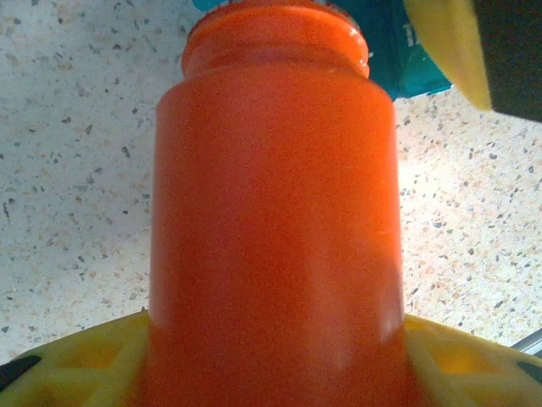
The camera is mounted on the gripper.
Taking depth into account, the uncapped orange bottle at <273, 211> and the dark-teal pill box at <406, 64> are 84 mm apart.
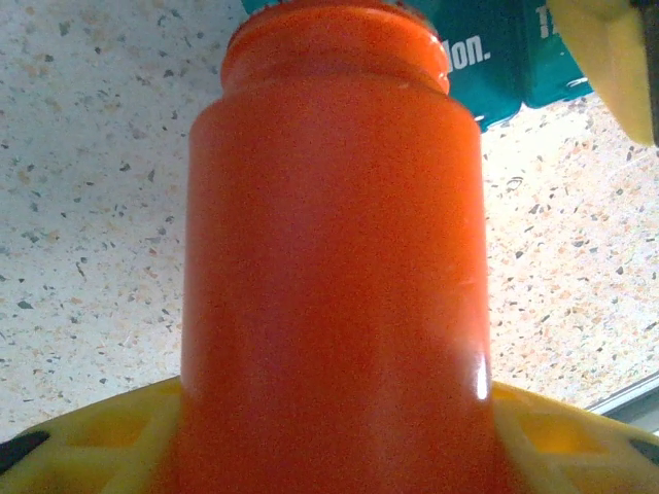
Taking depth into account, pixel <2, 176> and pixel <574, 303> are 205 mm apart.
